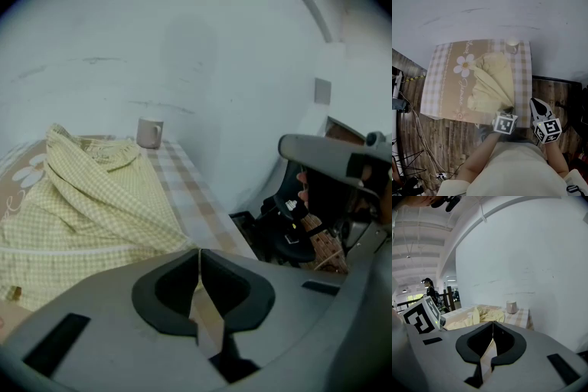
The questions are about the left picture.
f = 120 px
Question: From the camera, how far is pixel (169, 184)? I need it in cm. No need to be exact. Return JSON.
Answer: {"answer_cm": 24}

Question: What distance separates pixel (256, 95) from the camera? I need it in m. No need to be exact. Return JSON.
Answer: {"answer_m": 0.44}

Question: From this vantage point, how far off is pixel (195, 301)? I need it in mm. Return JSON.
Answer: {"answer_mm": 99}

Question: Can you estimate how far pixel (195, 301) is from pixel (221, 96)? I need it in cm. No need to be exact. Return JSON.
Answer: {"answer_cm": 65}

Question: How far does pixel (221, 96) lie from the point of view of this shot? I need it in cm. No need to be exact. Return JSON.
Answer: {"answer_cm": 41}

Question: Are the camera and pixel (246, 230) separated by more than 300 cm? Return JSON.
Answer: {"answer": false}

